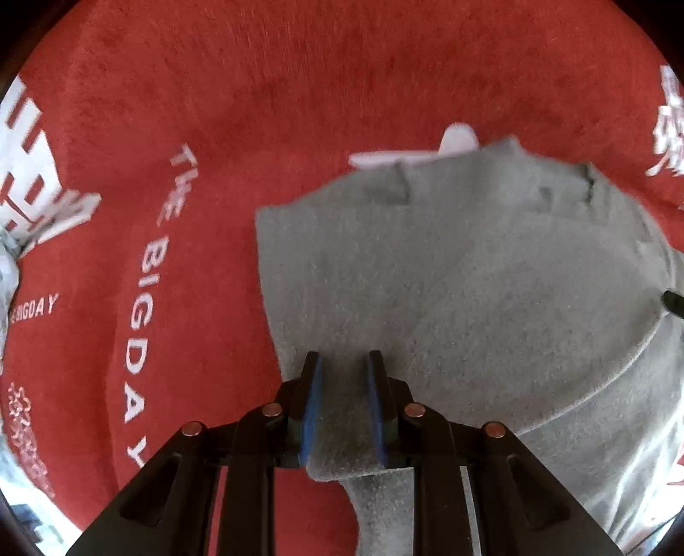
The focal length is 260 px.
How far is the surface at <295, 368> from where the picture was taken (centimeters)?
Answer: 13.1 cm
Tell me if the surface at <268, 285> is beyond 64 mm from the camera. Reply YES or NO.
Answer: YES
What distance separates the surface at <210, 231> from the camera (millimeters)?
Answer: 190 mm
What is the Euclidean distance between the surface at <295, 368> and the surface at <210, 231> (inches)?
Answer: 5.2 in
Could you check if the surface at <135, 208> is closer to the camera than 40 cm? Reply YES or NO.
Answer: YES
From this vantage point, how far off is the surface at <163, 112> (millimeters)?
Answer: 155 mm
